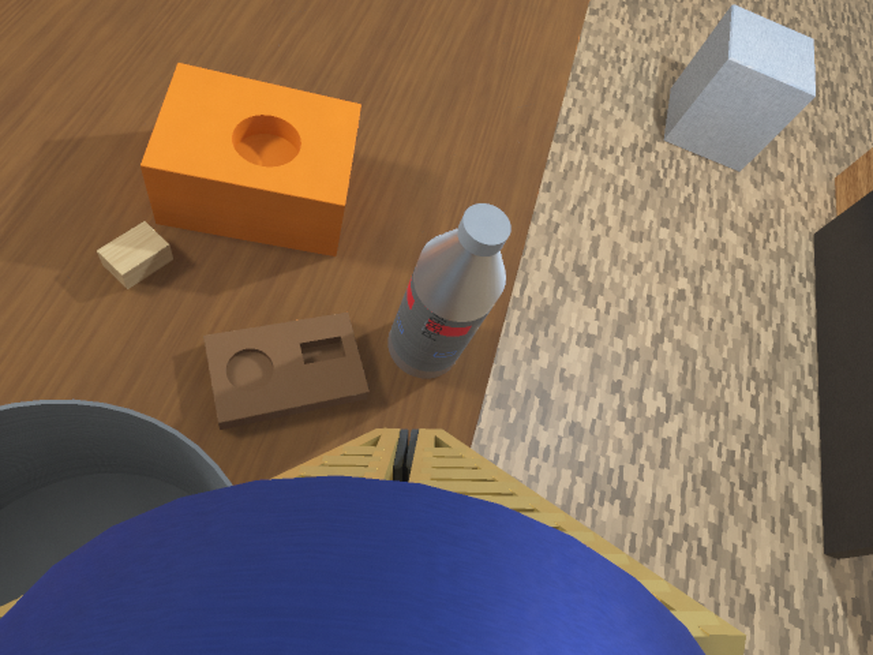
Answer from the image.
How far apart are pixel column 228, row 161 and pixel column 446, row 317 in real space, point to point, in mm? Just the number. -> 210
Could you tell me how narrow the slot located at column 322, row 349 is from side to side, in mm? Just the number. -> 18
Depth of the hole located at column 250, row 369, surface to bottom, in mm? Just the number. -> 6
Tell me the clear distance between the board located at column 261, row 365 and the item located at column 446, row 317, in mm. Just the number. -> 28
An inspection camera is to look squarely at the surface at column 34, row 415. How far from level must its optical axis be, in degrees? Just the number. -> 1
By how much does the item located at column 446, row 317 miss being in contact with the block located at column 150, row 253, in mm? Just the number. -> 185
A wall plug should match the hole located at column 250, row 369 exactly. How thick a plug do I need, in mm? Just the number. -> 34
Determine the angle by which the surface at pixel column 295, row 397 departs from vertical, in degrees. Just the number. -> 90
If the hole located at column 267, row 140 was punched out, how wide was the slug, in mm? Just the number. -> 53
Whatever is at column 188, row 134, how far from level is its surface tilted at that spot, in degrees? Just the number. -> 0
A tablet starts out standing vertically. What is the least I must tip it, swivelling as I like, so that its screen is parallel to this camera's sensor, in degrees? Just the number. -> 60
